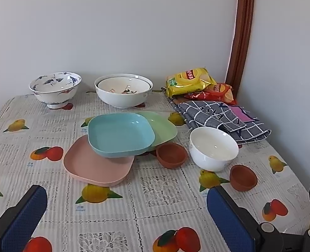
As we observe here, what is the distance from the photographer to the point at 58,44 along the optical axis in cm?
59.3

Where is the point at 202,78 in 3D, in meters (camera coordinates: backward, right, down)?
(-0.666, 0.173, -0.171)

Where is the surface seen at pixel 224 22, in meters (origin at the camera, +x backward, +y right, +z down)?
(-0.727, 0.322, -0.458)

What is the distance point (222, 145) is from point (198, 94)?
0.954ft

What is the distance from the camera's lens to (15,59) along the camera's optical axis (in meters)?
0.556

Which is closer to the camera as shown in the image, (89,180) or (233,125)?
(89,180)

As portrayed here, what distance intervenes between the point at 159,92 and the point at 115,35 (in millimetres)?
283

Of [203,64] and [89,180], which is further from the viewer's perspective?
[203,64]

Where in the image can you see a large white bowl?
[123,93]

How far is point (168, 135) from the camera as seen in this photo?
511 millimetres

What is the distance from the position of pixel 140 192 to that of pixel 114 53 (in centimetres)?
53.1

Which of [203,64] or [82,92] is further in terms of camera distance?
[203,64]

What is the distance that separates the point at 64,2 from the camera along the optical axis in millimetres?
519

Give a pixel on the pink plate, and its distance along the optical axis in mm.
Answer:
[96,165], 391 mm

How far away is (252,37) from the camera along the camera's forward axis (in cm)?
71.5

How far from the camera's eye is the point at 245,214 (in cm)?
8.1

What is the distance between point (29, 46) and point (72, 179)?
21.32 inches

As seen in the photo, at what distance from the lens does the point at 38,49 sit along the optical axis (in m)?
0.574

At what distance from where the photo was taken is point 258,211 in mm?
342

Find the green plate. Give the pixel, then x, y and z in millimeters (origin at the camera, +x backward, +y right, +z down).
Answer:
[162, 128], at (-533, 20, 6)
